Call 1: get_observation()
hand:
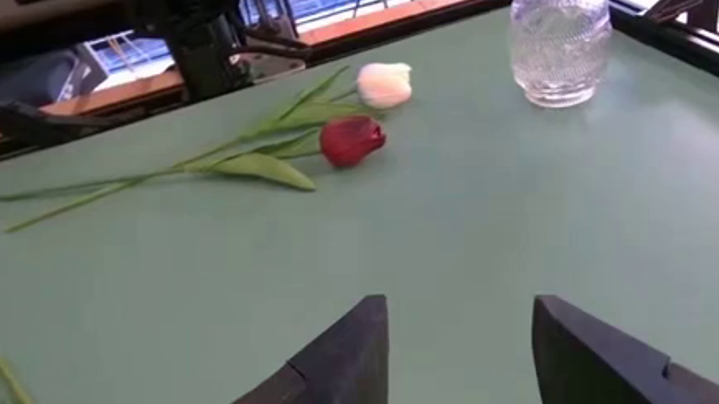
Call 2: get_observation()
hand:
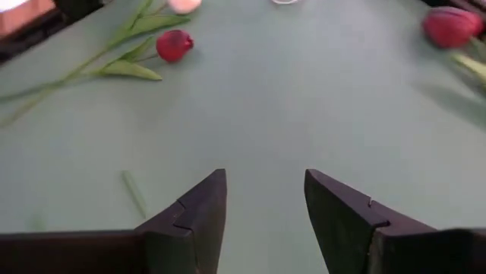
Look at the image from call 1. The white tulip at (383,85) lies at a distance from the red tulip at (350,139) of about eight centimetres.
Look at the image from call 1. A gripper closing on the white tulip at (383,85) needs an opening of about four centimetres.
